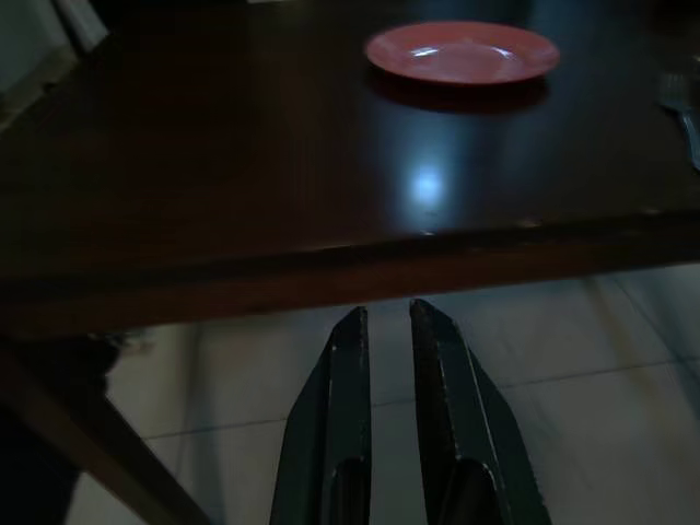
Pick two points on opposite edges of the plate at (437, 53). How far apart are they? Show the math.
Actual size ≈ 19.2 cm
Opposite edges: (366, 53), (558, 53)
Size in pixels = 558 − 366 = 192 px
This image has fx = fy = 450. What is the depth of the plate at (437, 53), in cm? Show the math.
Distance = focal length × actual size ÷ size in pixels = 450 × 19.2 ÷ 192 = 45.0 cm
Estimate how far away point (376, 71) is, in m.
0.458
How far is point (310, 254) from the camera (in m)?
0.279
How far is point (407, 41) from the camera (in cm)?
50.6
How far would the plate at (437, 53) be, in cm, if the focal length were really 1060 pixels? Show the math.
Distance = focal length × actual size ÷ size in pixels = 1060 × 19.2 ÷ 192 = 106.0 cm
